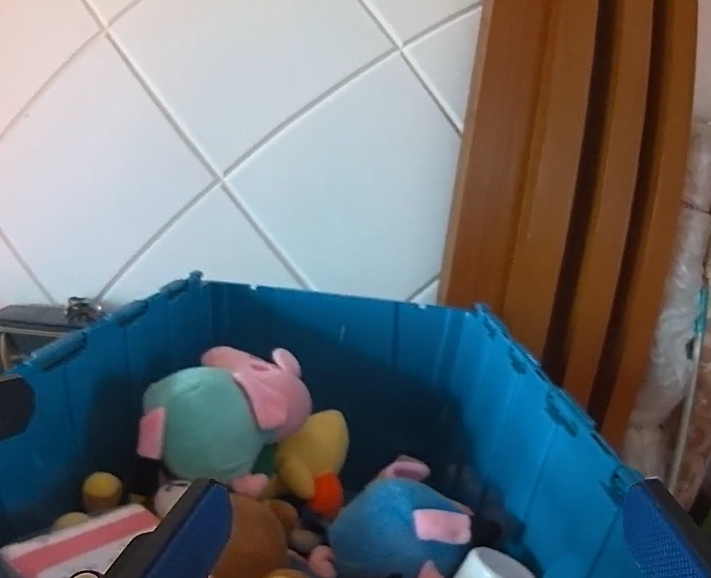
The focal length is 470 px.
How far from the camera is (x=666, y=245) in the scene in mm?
852

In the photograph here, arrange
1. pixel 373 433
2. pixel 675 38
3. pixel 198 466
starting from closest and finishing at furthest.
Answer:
pixel 198 466 → pixel 373 433 → pixel 675 38

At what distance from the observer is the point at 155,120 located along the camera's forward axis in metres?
0.82

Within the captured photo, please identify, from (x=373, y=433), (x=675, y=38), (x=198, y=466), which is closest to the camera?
(x=198, y=466)

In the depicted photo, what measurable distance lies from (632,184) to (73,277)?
1.13 m

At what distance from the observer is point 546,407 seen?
331mm

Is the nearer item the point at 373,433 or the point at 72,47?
the point at 373,433

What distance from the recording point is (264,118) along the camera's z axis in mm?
852

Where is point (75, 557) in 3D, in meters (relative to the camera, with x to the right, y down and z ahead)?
(-0.146, 0.124, 0.178)

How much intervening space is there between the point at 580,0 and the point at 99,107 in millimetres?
940

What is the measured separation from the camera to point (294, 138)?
0.87 meters

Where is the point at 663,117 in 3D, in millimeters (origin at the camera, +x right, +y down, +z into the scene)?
(618, -381, 793)

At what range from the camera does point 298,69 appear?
0.84 metres

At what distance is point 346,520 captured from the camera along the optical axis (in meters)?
0.32

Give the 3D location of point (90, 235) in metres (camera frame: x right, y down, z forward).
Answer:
(-0.532, -0.119, 0.842)

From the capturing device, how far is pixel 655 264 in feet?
2.81

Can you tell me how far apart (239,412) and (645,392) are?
3.112 ft

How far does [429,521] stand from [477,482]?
16.5cm

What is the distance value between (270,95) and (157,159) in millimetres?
244

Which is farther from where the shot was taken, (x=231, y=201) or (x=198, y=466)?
(x=231, y=201)

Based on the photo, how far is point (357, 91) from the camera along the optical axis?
0.86 m

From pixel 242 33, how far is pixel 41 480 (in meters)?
0.82

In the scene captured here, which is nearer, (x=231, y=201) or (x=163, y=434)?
(x=163, y=434)
